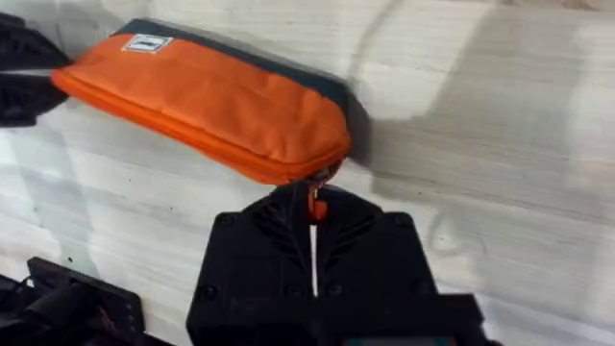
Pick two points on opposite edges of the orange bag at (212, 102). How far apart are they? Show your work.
Actual span ~ 21.5 cm
Edge pixels: (78, 59), (348, 147)
Apparent span = sqrt((348 - 78)**2 + (147 - 59)**2) = 284 px
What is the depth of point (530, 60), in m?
0.231
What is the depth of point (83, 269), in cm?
49.5
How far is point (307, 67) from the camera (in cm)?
28.2
